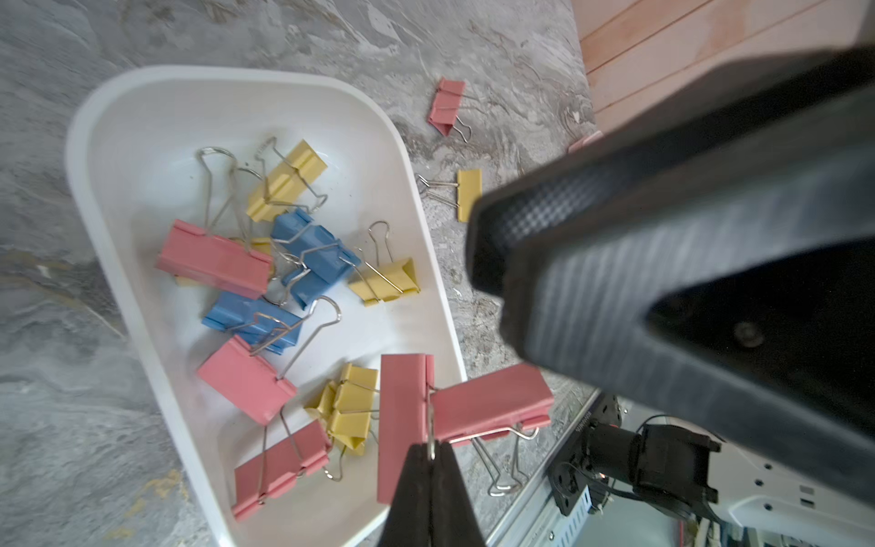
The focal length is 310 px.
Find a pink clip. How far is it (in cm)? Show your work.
Pixel: (208, 259)
Opposite edges: (209, 284), (224, 238)
Apparent span = √((224 − 209)² + (284 − 238)²) = 48 px
Physical span ≈ 2.6 cm
Depth = focal length × physical span ÷ apparent span = 310 × 2.6 ÷ 48 = 16.8 cm
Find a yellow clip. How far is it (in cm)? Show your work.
Pixel: (308, 166)
Opposite edges: (252, 218), (316, 153)
Apparent span = √((316 − 252)² + (218 − 153)²) = 91 px
Physical span ≈ 5.5 cm
Depth = focal length × physical span ÷ apparent span = 310 × 5.5 ÷ 91 = 18.7 cm
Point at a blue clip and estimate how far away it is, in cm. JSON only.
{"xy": [235, 310], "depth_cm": 17.8}
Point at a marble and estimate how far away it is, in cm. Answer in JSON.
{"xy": [92, 475], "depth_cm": 15.8}
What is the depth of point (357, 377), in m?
0.231
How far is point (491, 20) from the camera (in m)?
0.377
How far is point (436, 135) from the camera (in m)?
0.311
